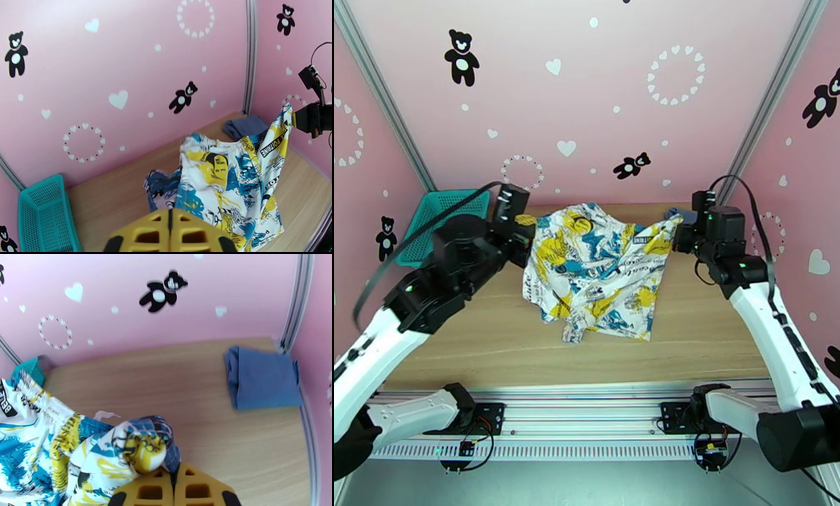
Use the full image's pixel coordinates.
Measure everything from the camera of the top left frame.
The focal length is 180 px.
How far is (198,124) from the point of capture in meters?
0.814

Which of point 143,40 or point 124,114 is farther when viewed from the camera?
point 124,114

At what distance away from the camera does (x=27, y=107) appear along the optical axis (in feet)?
1.345

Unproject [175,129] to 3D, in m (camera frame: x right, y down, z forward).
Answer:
(0.031, -0.001, 0.758)

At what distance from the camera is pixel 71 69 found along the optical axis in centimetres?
43.9

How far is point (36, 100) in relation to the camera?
419 millimetres

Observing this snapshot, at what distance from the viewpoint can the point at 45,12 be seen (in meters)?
0.296

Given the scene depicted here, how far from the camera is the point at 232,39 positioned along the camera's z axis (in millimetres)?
650

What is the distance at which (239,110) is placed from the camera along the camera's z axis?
0.919 metres

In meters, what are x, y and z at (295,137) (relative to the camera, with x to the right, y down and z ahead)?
(0.614, 0.037, 0.667)

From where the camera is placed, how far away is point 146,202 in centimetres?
55.1

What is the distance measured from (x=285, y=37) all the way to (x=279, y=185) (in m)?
0.596

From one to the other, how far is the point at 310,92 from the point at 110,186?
89.4cm

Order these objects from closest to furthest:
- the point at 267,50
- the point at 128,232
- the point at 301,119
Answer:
the point at 128,232, the point at 301,119, the point at 267,50

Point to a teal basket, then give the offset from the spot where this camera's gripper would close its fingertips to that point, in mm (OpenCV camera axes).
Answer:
[39, 211], offset (-545, 297, 416)

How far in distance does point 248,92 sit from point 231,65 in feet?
0.684
